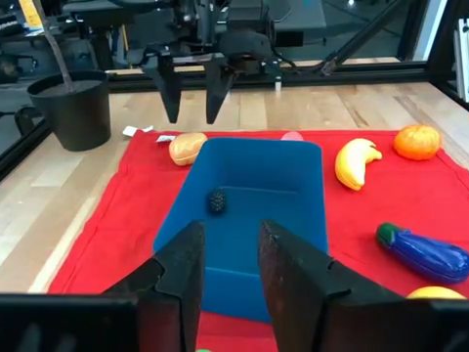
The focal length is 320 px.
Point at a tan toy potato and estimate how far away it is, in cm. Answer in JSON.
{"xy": [185, 147], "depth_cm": 42.9}
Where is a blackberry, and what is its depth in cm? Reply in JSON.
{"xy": [217, 197], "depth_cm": 34.8}
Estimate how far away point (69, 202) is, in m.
0.393
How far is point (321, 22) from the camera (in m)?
0.861
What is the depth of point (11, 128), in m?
2.570
